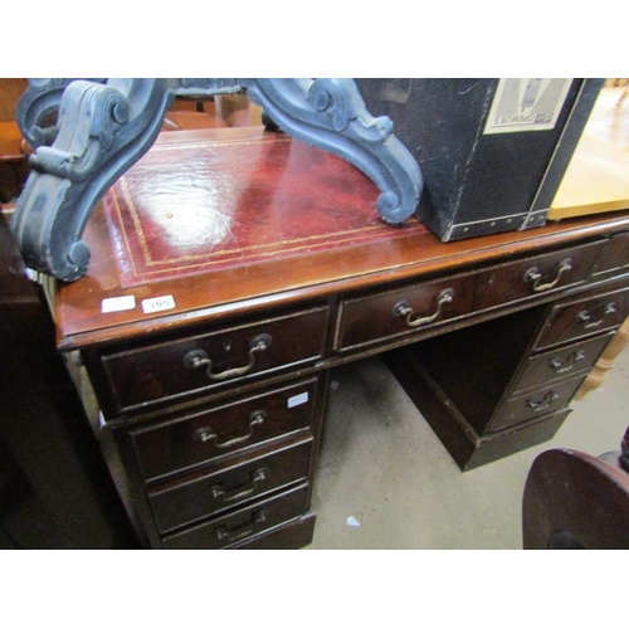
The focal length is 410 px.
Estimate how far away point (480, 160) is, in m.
0.623
